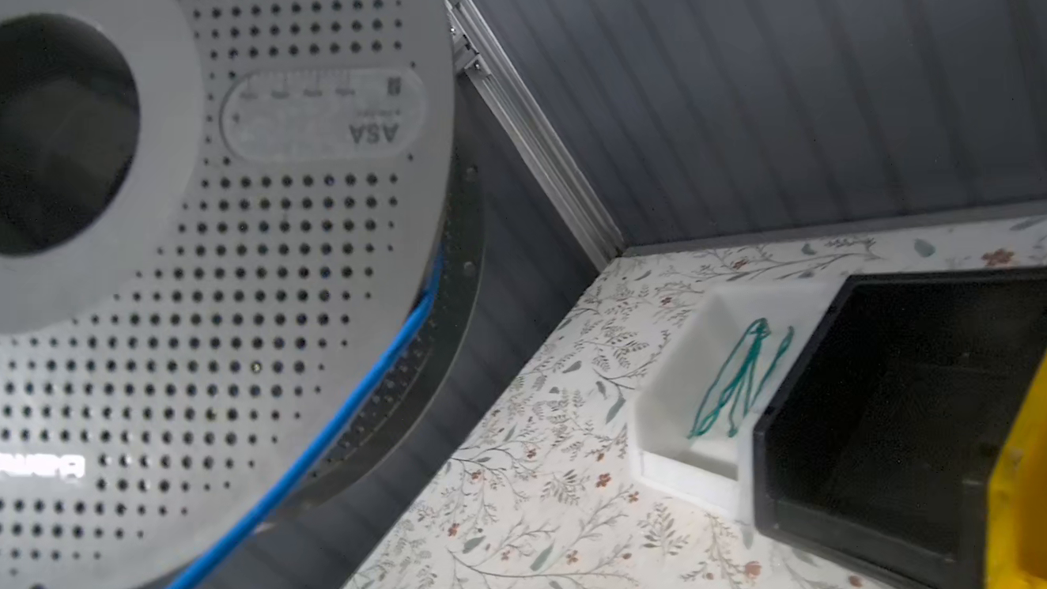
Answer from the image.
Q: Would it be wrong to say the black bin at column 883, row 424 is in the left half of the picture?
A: yes
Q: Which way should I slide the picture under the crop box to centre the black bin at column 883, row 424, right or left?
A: left
